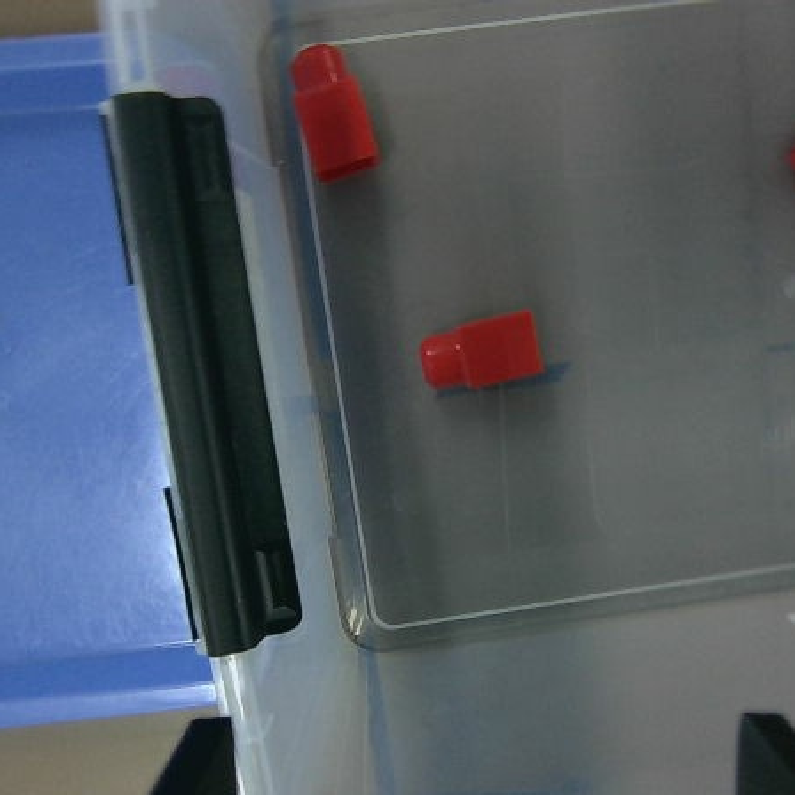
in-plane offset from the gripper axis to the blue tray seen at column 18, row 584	Left 9.1 inches and down 2.2 inches.
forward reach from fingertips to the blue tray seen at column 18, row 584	10.8 inches.
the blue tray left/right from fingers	Left 9.1 inches.
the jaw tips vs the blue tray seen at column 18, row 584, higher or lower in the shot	Lower.
